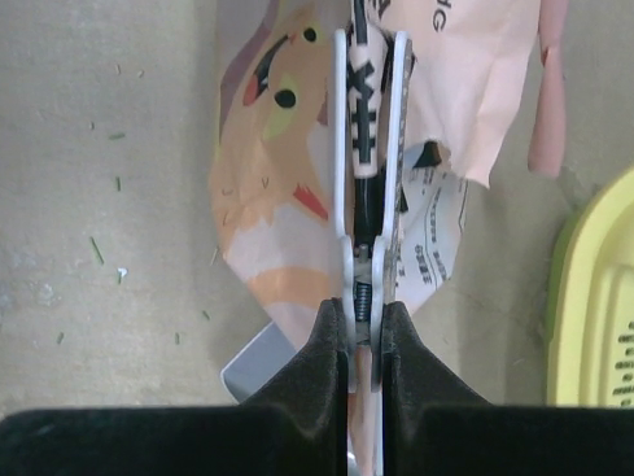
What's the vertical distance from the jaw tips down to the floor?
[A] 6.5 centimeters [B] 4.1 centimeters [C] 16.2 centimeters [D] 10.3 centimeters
[C] 16.2 centimeters
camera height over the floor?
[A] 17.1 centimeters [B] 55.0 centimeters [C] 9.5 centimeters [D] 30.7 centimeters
[D] 30.7 centimeters
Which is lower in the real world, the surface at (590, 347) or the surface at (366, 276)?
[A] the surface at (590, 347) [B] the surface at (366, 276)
[A] the surface at (590, 347)
